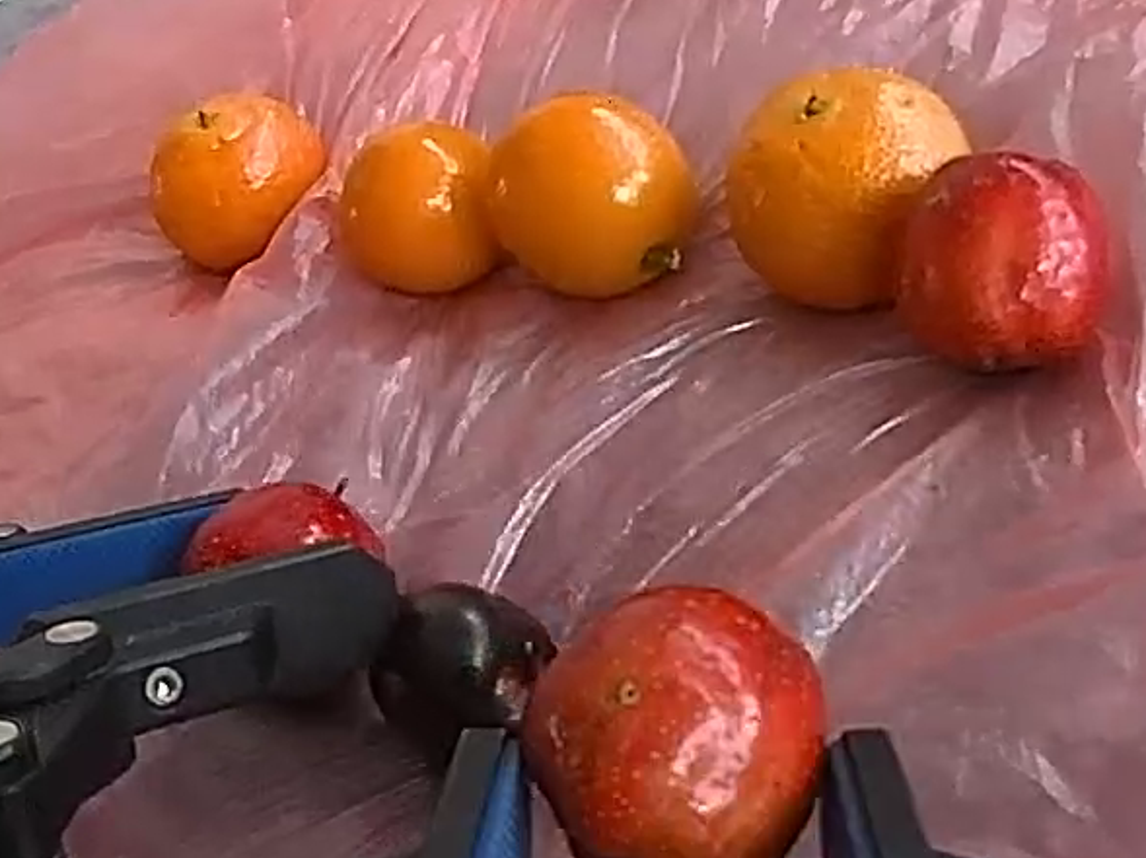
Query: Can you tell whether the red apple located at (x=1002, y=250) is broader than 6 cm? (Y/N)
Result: N
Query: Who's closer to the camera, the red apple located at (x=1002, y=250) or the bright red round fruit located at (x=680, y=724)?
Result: It looks like the bright red round fruit is nearer.
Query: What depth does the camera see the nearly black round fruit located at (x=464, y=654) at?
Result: Its depth is about 15.6 cm.
